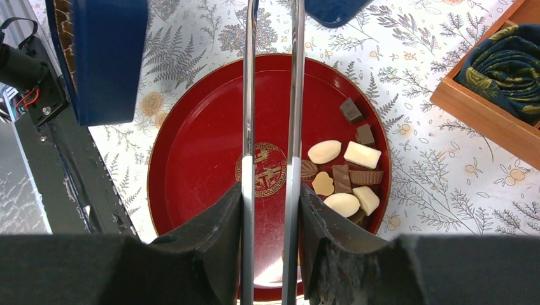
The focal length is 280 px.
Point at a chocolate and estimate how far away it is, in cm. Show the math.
Pixel: (351, 112)
Edge pixels: (344, 102), (358, 122)
Apparent size = √((358 − 344)² + (122 − 102)²) = 24 px
Actual size ≈ 2.8 cm
Distance from the camera = focal length × actual size ÷ apparent size = 280 × 2.8 ÷ 24 = 32.7 cm
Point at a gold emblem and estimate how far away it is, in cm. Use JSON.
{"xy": [270, 160], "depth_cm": 35.0}
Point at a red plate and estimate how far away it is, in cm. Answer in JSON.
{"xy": [193, 173], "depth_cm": 37.5}
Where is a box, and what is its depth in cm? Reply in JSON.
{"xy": [516, 136], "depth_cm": 26.2}
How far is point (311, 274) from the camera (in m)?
0.09
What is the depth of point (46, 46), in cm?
53.1
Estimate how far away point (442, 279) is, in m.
0.03
